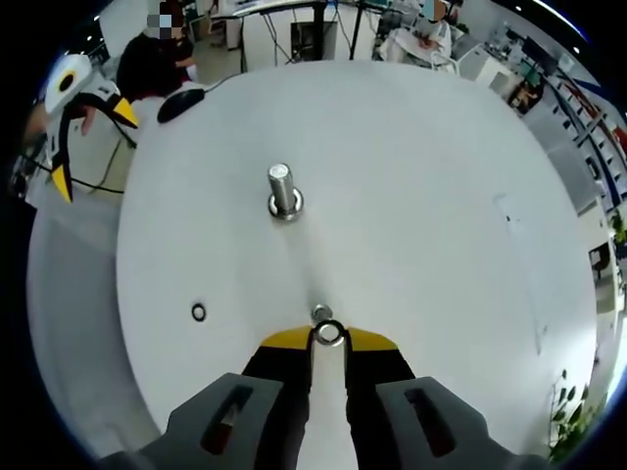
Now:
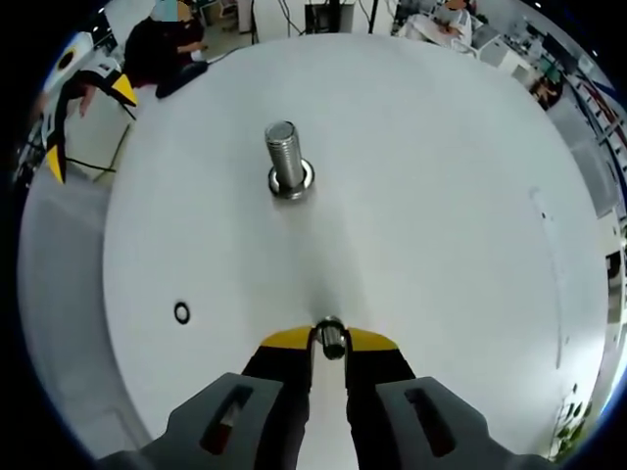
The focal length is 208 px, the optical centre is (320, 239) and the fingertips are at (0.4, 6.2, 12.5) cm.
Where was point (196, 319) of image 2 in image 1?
[211, 317]
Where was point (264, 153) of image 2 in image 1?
[263, 182]
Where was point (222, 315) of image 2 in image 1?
[234, 312]
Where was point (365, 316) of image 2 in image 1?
[360, 317]
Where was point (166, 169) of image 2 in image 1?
[173, 191]
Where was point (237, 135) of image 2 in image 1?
[237, 164]
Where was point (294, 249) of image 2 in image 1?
[290, 259]
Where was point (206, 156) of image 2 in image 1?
[211, 181]
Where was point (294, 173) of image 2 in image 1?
[288, 200]
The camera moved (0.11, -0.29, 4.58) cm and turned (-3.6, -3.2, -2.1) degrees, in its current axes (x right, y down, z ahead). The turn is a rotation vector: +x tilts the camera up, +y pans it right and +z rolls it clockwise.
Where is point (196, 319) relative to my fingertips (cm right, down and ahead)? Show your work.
Same point in image 1: (211, 317)
Lens distortion: too large to triangulate
Depth by eye ≈ 14.1 cm
Right of the camera ≈ -10.3 cm
Down from the camera ≈ 6.6 cm
Offset = (right, down, depth) - fingertips = (-10.3, 6.6, 14.1) - (0.4, 6.2, 12.5) = (-10.7, 0.4, 1.6) cm
Would closing now pinch that exact spot? no
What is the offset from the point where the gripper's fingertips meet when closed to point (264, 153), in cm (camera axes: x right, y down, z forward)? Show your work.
Same point in image 1: (263, 182)
Lens distortion: too large to triangulate
Depth by eye ≈ 18.1 cm
Right of the camera ≈ -5.3 cm
Down from the camera ≈ -8.2 cm
Offset = (right, down, depth) - fingertips = (-5.3, -8.2, 18.1) - (0.4, 6.2, 12.5) = (-5.7, -14.4, 5.6) cm
Would closing now pinch that exact spot? no
